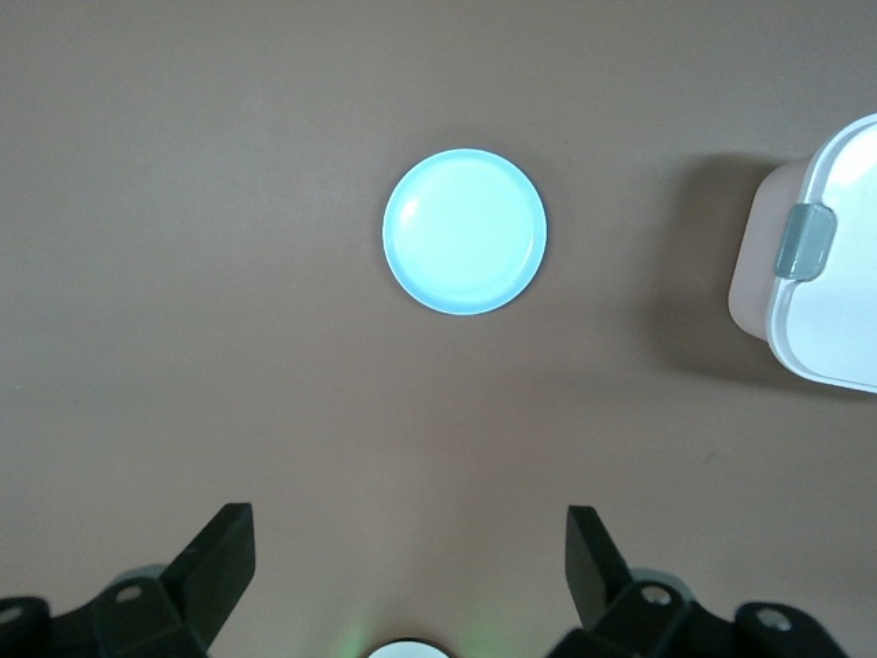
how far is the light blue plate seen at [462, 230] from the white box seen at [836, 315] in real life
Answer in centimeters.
37.3
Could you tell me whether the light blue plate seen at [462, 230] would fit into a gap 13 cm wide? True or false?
False
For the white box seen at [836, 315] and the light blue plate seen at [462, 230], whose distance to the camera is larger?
light blue plate
